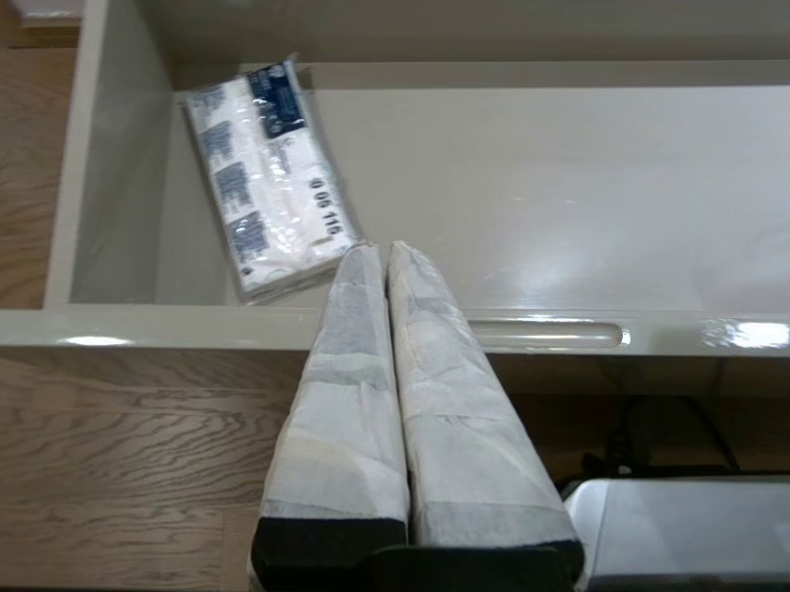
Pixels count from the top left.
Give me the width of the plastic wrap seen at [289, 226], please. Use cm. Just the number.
9.8

